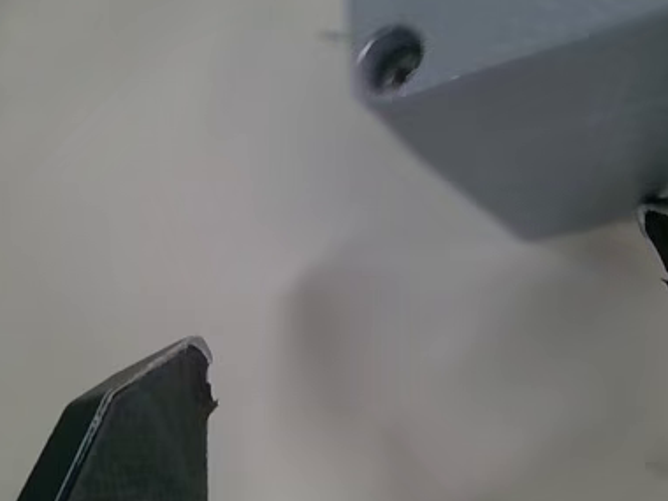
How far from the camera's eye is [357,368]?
0.372ft

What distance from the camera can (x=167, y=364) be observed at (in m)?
0.097

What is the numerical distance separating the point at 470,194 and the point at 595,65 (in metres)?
0.030

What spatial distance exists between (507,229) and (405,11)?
1.97 inches

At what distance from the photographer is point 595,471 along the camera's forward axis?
91 mm

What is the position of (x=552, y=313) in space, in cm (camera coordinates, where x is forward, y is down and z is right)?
(10.5, 1.0, 3.4)

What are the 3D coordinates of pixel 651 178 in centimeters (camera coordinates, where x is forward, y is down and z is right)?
(8.7, -0.9, 4.0)

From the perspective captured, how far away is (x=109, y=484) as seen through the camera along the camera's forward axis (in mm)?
76

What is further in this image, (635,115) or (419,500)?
(419,500)

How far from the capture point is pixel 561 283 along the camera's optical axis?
0.350ft

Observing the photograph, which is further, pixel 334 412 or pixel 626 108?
pixel 334 412

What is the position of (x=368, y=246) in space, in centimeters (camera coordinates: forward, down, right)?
(12.2, -0.1, 0.6)

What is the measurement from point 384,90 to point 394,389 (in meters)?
0.055

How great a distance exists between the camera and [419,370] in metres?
0.110

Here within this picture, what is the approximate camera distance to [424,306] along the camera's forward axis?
0.114m

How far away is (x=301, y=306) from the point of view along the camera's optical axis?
0.397 ft

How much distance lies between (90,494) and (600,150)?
68mm

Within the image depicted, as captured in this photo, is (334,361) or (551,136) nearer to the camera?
(551,136)

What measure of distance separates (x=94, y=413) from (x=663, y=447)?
7.1 cm

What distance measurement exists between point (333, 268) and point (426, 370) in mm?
25

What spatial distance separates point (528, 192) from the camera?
9.1 cm
